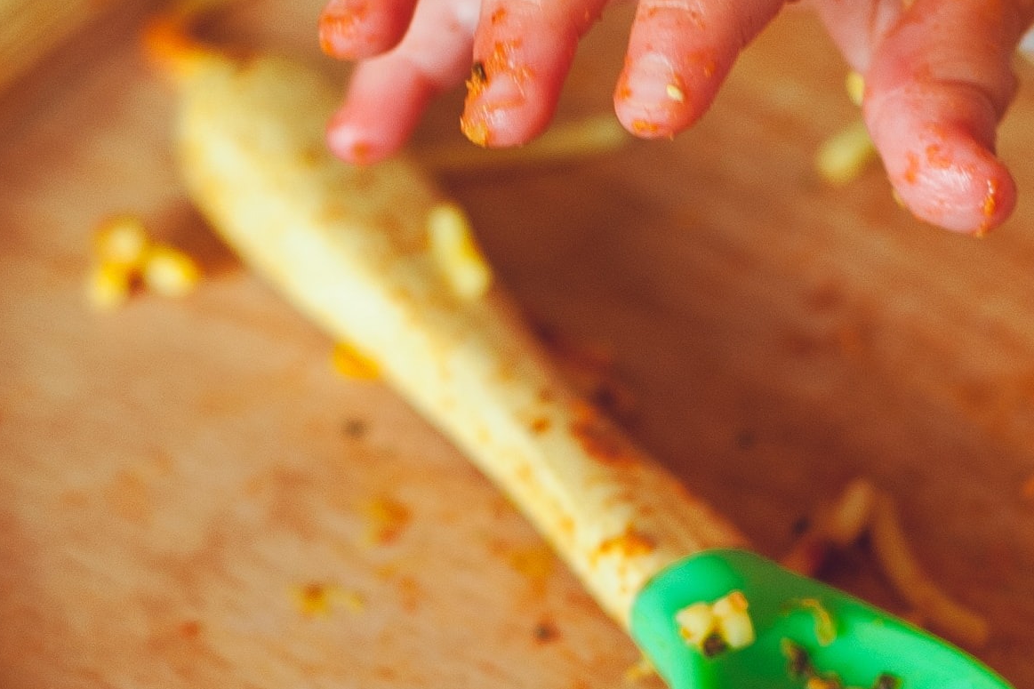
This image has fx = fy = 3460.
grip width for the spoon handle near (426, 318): 1.4 cm
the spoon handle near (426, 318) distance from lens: 33.8 cm
